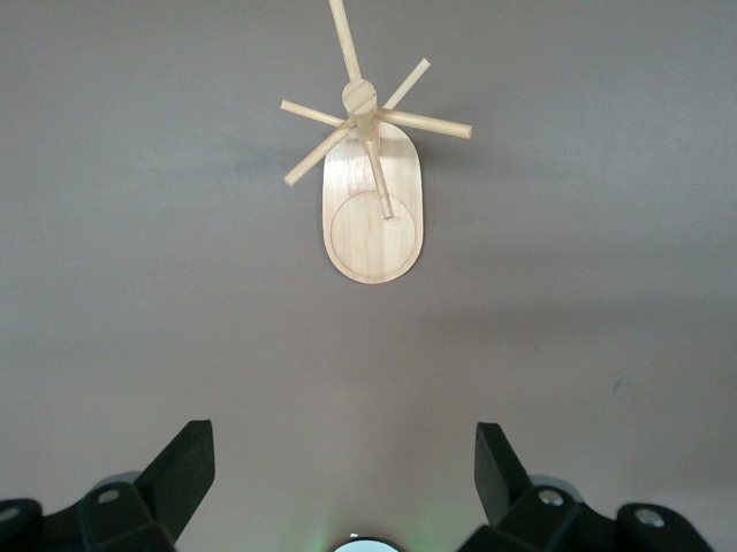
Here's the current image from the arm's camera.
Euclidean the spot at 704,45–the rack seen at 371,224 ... 48.8 cm
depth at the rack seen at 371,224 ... 61.6 cm
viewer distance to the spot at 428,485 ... 69.1 cm
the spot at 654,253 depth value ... 62.0 cm
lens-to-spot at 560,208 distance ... 61.4 cm
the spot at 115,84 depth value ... 59.9 cm
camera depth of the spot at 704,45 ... 57.3 cm
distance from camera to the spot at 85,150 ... 61.5 cm
